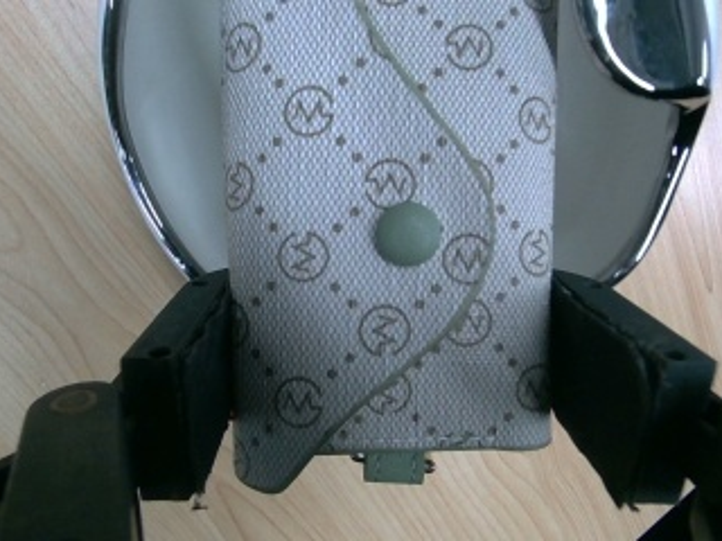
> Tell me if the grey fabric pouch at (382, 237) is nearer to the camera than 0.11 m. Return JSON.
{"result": true}
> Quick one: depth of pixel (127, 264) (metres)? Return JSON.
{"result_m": 0.171}
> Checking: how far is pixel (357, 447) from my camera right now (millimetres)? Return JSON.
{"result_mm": 80}
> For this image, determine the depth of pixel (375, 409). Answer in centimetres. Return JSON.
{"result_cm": 7.9}
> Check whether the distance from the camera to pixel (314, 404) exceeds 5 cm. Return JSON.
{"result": true}
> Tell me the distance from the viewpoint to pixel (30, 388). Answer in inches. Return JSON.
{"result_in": 6.6}
